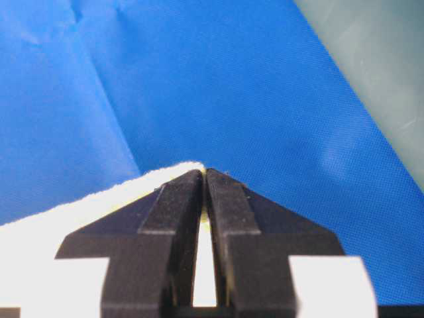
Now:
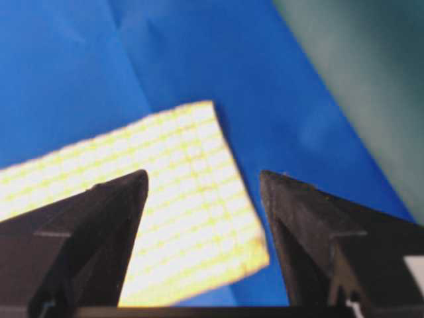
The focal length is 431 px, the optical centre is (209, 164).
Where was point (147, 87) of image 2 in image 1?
[117, 101]
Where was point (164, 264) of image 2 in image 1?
out of view
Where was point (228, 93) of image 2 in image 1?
[224, 104]
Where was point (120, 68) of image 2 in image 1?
[81, 77]
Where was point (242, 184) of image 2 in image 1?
hidden
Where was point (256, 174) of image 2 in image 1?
hidden
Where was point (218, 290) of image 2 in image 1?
out of view
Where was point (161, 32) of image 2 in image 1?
[134, 26]
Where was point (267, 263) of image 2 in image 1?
out of view
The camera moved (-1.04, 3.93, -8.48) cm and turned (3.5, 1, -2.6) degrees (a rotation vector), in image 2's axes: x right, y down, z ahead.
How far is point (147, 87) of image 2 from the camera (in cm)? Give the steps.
Same point in image 1: (117, 101)
Lens distortion: small
Without the rotation = (117, 101) rotated by (-3.5, -1, 2.6) degrees = (112, 123)
Disparity in y = 123 − 87 = 36 px
Pixels from centre = 123 − 164 = -41 px
Depth = (focal length × move down − pixels from centre × move ahead) ÷ disparity = (431 × 3.93 − (-41) × (-8.48)) ÷ 36 = (1693.83 − 347.68) ÷ 36 = 1346.15 ÷ 36 = 37.4 cm
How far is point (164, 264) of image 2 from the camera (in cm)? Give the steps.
Same point in image 1: out of view, so can't triangulate
Depth by eye ≈ 30.2 cm
